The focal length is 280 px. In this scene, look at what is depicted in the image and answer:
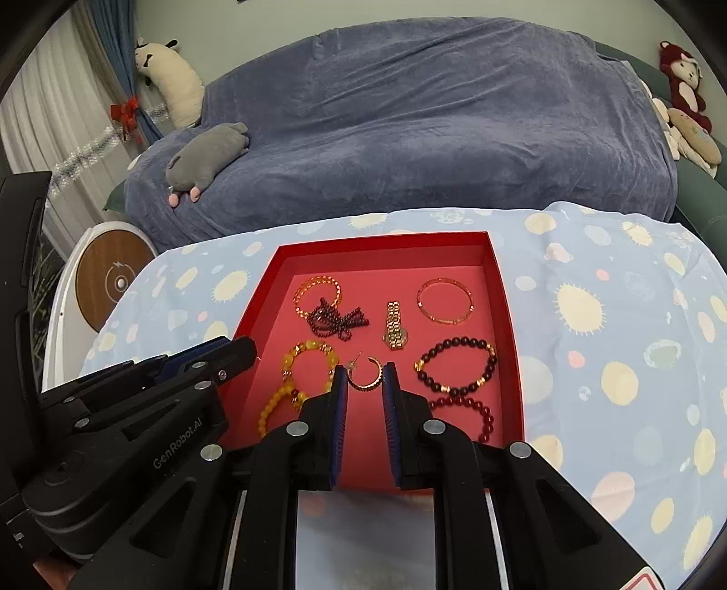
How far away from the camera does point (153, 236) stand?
0.969 meters

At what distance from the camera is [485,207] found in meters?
0.734

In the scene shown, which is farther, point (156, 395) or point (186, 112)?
point (186, 112)

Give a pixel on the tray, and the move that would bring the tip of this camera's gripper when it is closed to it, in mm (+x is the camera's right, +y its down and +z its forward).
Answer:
(382, 240), offset (17, -106, 167)

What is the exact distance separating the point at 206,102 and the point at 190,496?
1.806 meters

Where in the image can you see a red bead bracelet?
(477, 408)

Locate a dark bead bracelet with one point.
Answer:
(455, 367)

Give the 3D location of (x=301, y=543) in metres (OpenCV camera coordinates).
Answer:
(-0.049, 0.184, 0.156)

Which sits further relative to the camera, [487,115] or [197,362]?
[487,115]

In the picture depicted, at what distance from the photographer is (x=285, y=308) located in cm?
32.1

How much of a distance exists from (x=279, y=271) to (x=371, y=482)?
0.246m

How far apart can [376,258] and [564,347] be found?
0.221 meters

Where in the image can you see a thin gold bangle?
(445, 301)

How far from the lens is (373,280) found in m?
0.319

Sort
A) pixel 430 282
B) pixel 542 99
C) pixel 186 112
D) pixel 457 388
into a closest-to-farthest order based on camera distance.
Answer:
1. pixel 457 388
2. pixel 430 282
3. pixel 542 99
4. pixel 186 112

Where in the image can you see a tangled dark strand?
(332, 320)

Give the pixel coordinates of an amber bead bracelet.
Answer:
[296, 399]

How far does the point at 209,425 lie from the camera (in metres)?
0.077

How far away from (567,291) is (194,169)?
3.935 ft

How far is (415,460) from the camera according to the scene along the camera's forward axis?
0.065m

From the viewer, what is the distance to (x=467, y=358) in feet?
0.767

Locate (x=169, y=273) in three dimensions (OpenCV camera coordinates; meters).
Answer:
(-0.393, -0.065, 0.467)

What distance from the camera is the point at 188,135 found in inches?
41.09
